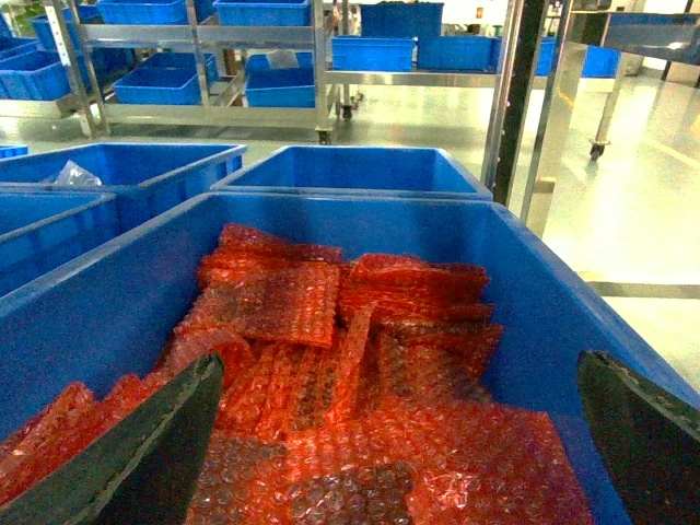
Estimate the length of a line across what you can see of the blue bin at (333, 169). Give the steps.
True span ≈ 34.7 cm
Edge pixels: (246, 167), (471, 174)
Span in the image = √((471 - 246)² + (174 - 167)²) = 225 px
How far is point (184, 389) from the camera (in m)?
0.082
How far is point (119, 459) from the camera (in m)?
0.066
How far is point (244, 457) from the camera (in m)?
0.238
